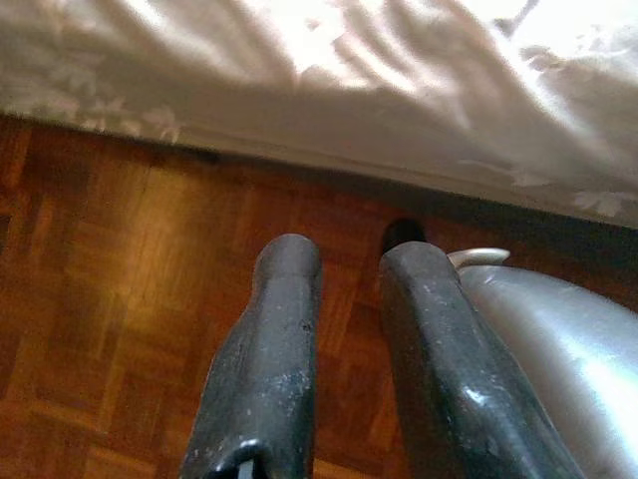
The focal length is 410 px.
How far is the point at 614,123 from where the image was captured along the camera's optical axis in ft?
0.809

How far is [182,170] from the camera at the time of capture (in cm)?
80.7

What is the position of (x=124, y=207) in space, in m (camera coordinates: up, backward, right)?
(0.065, -0.817, -0.406)

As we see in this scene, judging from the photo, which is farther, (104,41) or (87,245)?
(87,245)

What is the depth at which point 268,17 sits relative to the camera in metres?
0.260

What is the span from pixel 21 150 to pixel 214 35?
0.817m

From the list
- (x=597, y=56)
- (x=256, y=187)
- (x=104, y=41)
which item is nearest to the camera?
(x=597, y=56)

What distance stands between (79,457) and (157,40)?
0.874 metres

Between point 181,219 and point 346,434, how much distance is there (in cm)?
52.1

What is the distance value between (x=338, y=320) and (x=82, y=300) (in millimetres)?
524

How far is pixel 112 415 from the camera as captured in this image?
2.644ft

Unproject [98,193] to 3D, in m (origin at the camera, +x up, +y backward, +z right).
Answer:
(0.095, -0.825, -0.464)

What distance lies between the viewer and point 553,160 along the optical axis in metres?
0.265

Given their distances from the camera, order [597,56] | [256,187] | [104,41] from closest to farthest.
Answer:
[597,56]
[104,41]
[256,187]

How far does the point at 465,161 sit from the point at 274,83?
141 mm

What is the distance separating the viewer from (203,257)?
2.607 feet

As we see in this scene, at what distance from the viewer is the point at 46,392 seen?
0.820m

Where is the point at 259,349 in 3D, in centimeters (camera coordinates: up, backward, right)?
(-1.7, -6.1, -1.0)

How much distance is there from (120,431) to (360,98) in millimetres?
840

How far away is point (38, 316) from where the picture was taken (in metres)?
0.827

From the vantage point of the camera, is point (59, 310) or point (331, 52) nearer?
point (331, 52)

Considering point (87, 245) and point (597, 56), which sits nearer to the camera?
point (597, 56)

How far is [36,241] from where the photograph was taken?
2.735 feet
